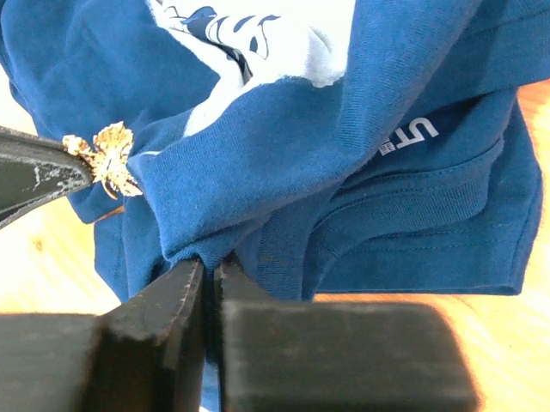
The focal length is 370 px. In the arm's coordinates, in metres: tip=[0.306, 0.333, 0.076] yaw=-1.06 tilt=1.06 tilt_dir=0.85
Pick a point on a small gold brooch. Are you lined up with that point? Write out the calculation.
Small gold brooch: at (107, 158)
Where the gripper would land if lowered vertically: (276, 244)
Offset right in the picture ≈ -0.042 m
Offset up in the picture ≈ 0.038 m
Picture right, in the arm's axes = (cos(yaw), sin(yaw)) = (cos(-1.06), sin(-1.06)) = (0.489, -0.872)
Picture up, in the arm's axes = (-sin(yaw), cos(yaw)) = (0.872, 0.489)
Move = offset right × picture right + offset up × picture up = -0.042 × (0.489, -0.872) + 0.038 × (0.872, 0.489) = (0.013, 0.055) m
Target = tip + move = (0.306, 0.333) + (0.013, 0.055) = (0.319, 0.388) m
Length of the move = √(0.013² + 0.055²) = 0.057 m
Lined up (within 0.02 m)? 0.057 ≥ 0.02, so no
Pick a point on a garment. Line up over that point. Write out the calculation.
Garment: at (314, 154)
Where the gripper would land if lowered vertically: (276, 244)
Offset right in the picture ≈ 0.048 m
Offset up in the picture ≈ 0.030 m
Picture right, in the arm's axes = (cos(yaw), sin(yaw)) = (cos(-1.06), sin(-1.06)) = (0.489, -0.872)
Picture up, in the arm's axes = (-sin(yaw), cos(yaw)) = (0.872, 0.489)
Move = offset right × picture right + offset up × picture up = 0.048 × (0.489, -0.872) + 0.030 × (0.872, 0.489) = (0.050, -0.027) m
Target = tip + move = (0.306, 0.333) + (0.050, -0.027) = (0.356, 0.306) m
Length of the move = √(0.050² + (-0.027)²) = 0.057 m
Lined up to begin with (within 0.02 m)? 0.057 ≥ 0.02, so no
